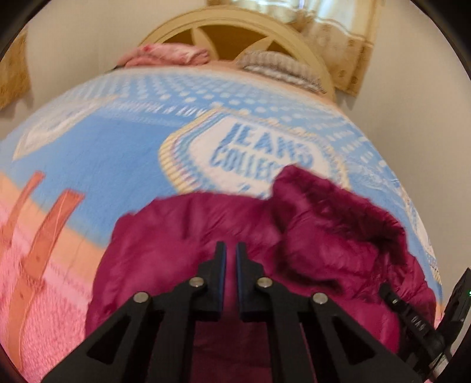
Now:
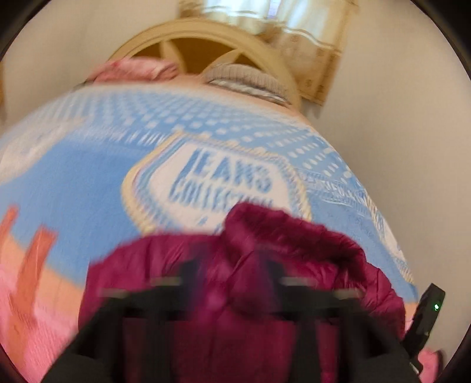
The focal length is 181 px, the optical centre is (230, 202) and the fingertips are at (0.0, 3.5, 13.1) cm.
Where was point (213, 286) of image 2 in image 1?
[259, 250]
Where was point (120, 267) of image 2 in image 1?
[154, 220]
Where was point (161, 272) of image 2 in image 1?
[203, 230]
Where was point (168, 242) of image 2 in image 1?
[211, 201]
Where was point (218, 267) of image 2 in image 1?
[265, 232]
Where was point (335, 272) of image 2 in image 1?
[375, 254]
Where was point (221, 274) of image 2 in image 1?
[269, 238]
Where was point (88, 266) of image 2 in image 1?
[116, 221]
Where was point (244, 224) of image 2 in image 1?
[295, 186]
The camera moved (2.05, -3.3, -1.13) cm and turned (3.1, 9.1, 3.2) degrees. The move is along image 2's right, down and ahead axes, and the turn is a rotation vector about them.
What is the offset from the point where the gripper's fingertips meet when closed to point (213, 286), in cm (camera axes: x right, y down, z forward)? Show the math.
Match in image 1: (259, 250)
Lens distortion: too large to triangulate
Depth by eye ≈ 16.5 cm
Right of the camera ≈ -1.7 cm
Down from the camera ≈ 8.3 cm
From the fingertips = (right, down, depth) − fingertips = (-1.7, 8.3, 16.5) − (0.0, 3.5, 13.1) = (-1.7, 4.8, 3.4) cm
Would closing now pinch that exact spot? no
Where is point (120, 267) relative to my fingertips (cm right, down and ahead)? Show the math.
Match in image 1: (154, 220)
Lens distortion: too large to triangulate
Depth by eye ≈ 13.6 cm
Right of the camera ≈ -10.1 cm
Down from the camera ≈ 5.9 cm
From the fingertips = (right, down, depth) − fingertips = (-10.1, 5.9, 13.6) − (0.0, 3.5, 13.1) = (-10.1, 2.4, 0.5) cm
Would closing now pinch that exact spot? no
